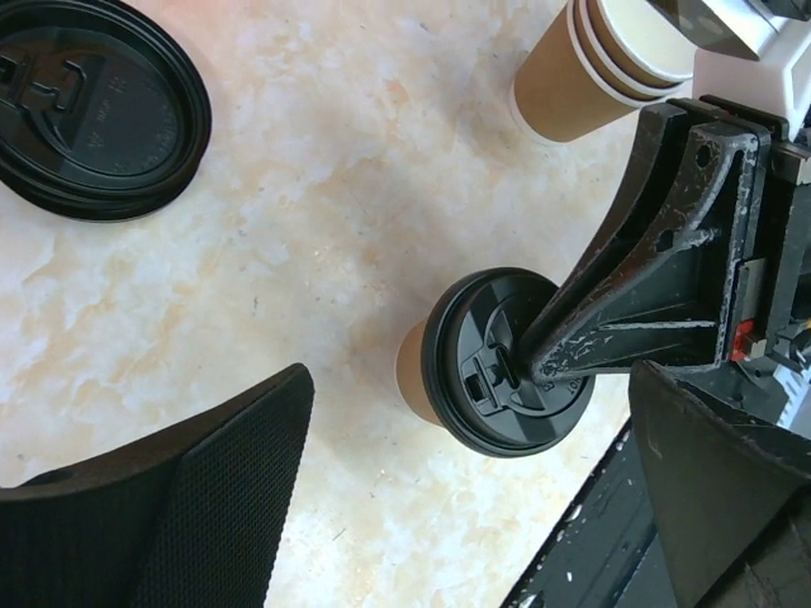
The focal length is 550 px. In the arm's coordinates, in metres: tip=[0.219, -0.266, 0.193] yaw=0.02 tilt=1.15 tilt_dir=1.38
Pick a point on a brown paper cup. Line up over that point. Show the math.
Brown paper cup: at (563, 101)
Spot straight below the gripper: (332, 404)
Error right in the picture ≈ 0.122 m
Error up in the picture ≈ 0.191 m
Picture right, in the arm's axes = (cos(yaw), sin(yaw)) = (cos(0.02), sin(0.02)) = (1.000, 0.020)
Picture up, in the arm's axes = (-sin(yaw), cos(yaw)) = (-0.020, 1.000)
Move = error right × picture right + error up × picture up = 0.122 × (1.000, 0.020) + 0.191 × (-0.020, 1.000) = (0.118, 0.193) m
Target = tip + move = (0.219, -0.266) + (0.118, 0.193) = (0.337, -0.073) m
Distance to move = √(0.118² + 0.193²) = 0.226 m
Lined up already (within 0.02 m)? 0.226 ≥ 0.02, so no
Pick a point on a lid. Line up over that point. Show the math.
Lid: at (79, 85)
Spot straight below the gripper: (332, 404)
Error right in the picture ≈ -0.129 m
Error up in the picture ≈ 0.131 m
Picture right, in the arm's axes = (cos(yaw), sin(yaw)) = (cos(0.02), sin(0.02)) = (1.000, 0.020)
Picture up, in the arm's axes = (-sin(yaw), cos(yaw)) = (-0.020, 1.000)
Move = error right × picture right + error up × picture up = -0.129 × (1.000, 0.020) + 0.131 × (-0.020, 1.000) = (-0.132, 0.128) m
Target = tip + move = (0.219, -0.266) + (-0.132, 0.128) = (0.087, -0.138) m
Distance to move = √((-0.132)² + 0.128²) = 0.184 m
Lined up already (within 0.02 m)? 0.184 ≥ 0.02, so no
